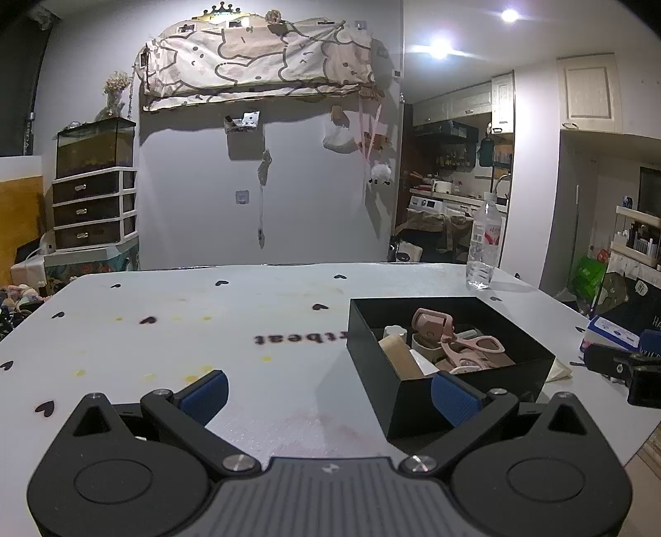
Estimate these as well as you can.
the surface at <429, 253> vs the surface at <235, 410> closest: surface at <235, 410>
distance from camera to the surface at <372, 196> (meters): 1.28
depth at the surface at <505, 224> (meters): 1.89
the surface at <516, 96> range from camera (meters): 1.50
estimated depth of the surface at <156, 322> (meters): 0.43
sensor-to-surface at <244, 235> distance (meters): 1.23
